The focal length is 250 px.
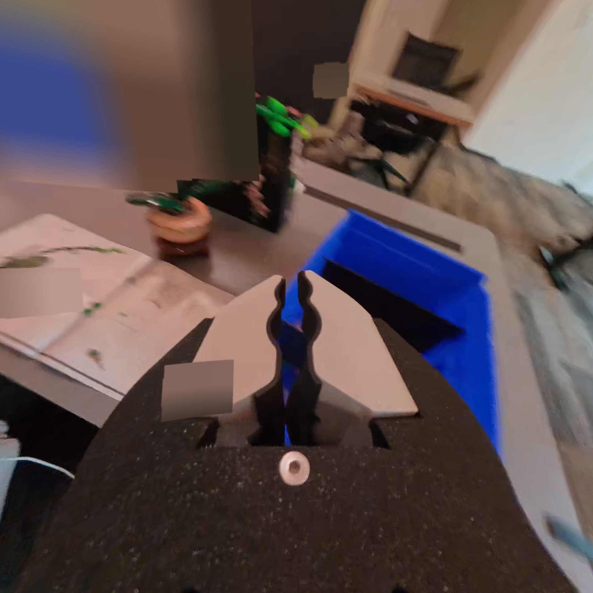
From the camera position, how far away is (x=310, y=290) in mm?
111

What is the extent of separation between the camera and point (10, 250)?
1.102ft

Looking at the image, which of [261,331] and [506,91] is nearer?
[261,331]

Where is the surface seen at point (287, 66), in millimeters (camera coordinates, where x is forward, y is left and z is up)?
(406, 15, 375)

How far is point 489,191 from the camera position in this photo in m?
2.827

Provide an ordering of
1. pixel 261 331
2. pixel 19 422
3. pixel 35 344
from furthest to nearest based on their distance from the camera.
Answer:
pixel 19 422, pixel 35 344, pixel 261 331

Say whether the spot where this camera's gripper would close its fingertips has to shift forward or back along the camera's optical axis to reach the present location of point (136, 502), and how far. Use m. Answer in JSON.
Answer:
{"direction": "back", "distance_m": 0.099}

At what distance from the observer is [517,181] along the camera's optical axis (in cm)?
325.6

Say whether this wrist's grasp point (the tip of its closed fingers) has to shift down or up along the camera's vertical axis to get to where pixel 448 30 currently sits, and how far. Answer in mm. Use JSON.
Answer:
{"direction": "up", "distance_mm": 3635}

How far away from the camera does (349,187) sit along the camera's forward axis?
2.224 feet

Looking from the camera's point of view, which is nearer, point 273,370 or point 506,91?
point 273,370

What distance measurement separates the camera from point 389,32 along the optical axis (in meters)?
3.626

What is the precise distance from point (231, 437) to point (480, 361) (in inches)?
11.16

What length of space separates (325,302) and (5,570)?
1.317ft

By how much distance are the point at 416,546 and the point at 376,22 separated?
21.67 inches

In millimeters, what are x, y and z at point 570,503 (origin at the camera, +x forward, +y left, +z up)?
(271, -299, -226)

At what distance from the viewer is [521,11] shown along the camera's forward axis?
9.895 ft

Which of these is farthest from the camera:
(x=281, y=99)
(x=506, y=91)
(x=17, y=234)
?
(x=506, y=91)

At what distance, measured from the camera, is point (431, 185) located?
8.608ft

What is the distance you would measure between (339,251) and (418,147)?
196.9cm

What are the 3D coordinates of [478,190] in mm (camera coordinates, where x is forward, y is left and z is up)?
(2804, -2049, 1199)

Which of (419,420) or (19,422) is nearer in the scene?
(419,420)

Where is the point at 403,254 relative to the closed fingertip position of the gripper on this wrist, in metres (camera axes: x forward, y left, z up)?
(0.223, -0.158, 0.051)

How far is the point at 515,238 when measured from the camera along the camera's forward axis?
2.222 meters

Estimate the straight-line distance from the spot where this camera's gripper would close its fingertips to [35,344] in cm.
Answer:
30.9

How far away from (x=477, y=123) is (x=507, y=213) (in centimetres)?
182.1

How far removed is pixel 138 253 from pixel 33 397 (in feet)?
0.735
